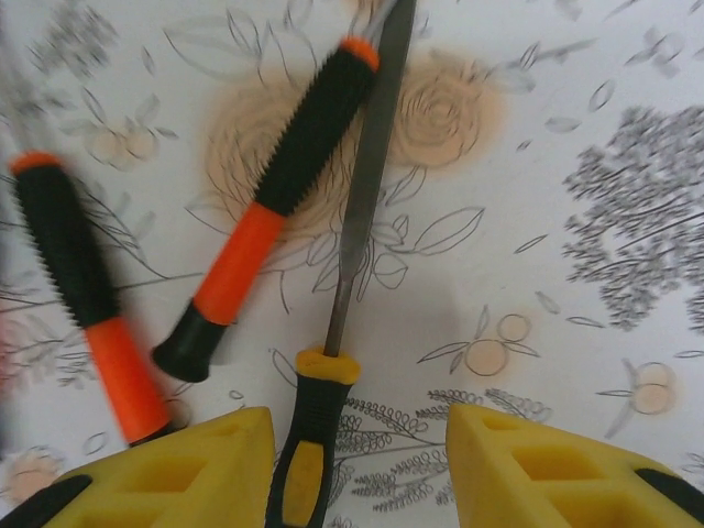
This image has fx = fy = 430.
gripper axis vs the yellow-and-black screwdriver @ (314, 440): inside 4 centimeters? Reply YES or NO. YES
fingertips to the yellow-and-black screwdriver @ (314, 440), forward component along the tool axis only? approx. 0.4 inches
